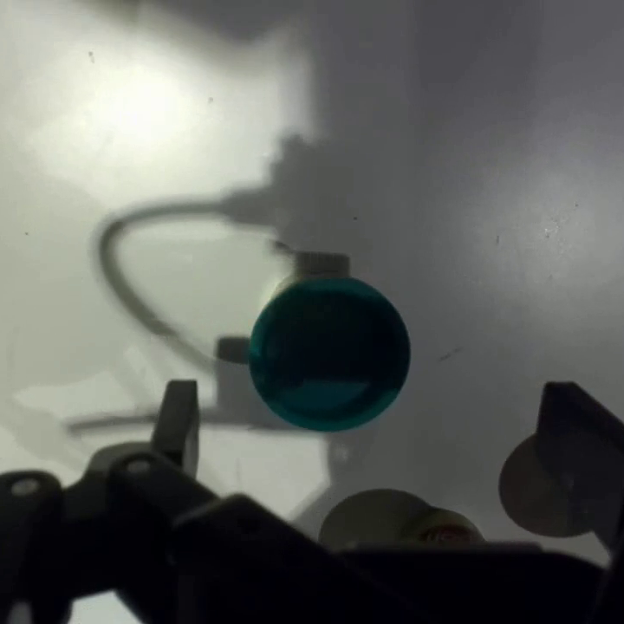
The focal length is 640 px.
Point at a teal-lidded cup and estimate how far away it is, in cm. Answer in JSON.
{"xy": [330, 339], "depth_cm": 20.3}
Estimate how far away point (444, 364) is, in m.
0.258
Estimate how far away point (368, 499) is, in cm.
27.3
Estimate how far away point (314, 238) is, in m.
0.246
